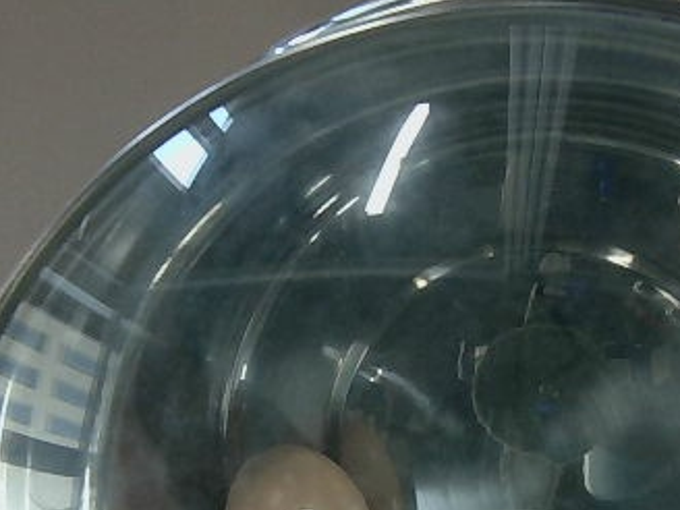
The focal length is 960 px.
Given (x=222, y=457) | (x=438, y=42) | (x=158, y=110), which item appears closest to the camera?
(x=438, y=42)

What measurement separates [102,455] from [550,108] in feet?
0.434

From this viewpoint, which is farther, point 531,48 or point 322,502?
point 322,502

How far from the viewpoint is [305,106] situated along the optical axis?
0.210 metres

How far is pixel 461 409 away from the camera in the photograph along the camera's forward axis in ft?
0.956

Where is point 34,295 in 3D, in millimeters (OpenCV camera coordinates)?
(-62, 9, 202)

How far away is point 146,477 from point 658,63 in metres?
0.154

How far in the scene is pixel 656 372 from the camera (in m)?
0.275

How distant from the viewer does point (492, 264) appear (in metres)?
0.280

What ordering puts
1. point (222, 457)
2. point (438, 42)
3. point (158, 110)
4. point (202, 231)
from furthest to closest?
point (158, 110) > point (222, 457) > point (202, 231) > point (438, 42)

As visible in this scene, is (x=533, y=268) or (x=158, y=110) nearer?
(x=533, y=268)

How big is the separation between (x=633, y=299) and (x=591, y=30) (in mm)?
106

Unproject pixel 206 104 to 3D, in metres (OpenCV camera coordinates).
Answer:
(-0.026, -0.030, 0.199)

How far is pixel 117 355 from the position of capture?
0.727 feet

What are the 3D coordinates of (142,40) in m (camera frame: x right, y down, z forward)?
(-0.067, -0.073, 0.345)

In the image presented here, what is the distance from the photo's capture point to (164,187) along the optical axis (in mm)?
208

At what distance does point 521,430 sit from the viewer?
28.9 centimetres

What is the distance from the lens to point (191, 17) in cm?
34.0

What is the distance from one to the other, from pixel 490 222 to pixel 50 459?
131 mm

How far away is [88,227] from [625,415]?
16.6 cm

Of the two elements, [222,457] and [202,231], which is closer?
[202,231]

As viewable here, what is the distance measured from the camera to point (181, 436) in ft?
0.811

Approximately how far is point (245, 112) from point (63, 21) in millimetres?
172
